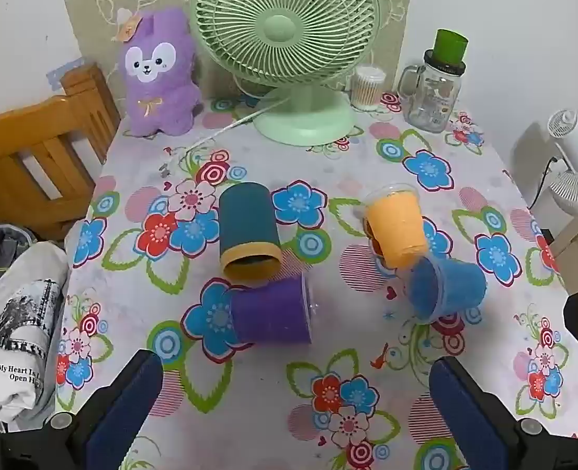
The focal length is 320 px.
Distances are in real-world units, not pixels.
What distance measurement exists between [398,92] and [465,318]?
48.0 centimetres

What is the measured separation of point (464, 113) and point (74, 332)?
789mm

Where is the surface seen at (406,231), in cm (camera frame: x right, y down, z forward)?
(13.0, -0.5, 34.1)

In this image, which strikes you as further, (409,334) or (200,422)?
(409,334)

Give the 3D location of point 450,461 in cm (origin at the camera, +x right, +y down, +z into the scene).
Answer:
(17.1, 23.3, 24.3)

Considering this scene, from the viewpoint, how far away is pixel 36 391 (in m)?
0.350

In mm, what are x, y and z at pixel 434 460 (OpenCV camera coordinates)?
(151, 230, 246)

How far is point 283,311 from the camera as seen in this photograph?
0.917 ft

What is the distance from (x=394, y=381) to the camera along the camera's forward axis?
0.299m

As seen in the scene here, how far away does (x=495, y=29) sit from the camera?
465 millimetres

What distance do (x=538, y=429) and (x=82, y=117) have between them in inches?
27.87

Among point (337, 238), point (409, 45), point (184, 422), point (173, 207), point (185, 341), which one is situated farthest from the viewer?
point (409, 45)

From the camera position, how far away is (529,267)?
37.2cm

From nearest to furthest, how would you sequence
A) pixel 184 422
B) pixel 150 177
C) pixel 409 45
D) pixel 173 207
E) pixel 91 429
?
pixel 91 429 < pixel 184 422 < pixel 173 207 < pixel 150 177 < pixel 409 45

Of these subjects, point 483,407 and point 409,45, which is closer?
point 483,407

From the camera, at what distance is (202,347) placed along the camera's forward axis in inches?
12.71

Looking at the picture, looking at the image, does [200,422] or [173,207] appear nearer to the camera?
[200,422]

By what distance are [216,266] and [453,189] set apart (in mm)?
367

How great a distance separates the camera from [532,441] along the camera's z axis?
5.1cm

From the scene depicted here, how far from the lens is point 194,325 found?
1.104 ft

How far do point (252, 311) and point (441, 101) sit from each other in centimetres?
45.5

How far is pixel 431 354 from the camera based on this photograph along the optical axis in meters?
0.313

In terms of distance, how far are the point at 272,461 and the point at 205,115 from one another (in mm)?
547
